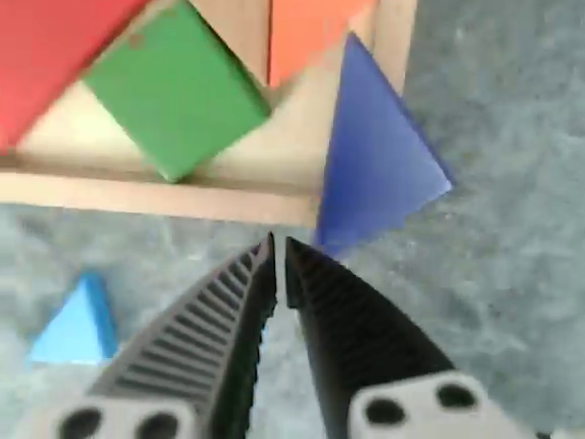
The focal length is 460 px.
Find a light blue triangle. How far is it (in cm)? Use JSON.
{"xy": [79, 335], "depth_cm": 14.9}
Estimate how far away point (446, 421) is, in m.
0.066
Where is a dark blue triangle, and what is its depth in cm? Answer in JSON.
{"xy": [383, 175], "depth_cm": 11.3}
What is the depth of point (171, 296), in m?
0.149
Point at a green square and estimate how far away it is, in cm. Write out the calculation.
Pixel: (172, 85)
Endpoints: (127, 131), (230, 53)
Apparent size = √((230 − 127)² + (131 − 53)²) = 129 px
Real size ≈ 3.3 cm
Distance from the camera = focal length × real size ÷ apparent size = 460 × 3.3 ÷ 129 = 11.8 cm
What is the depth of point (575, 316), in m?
0.155
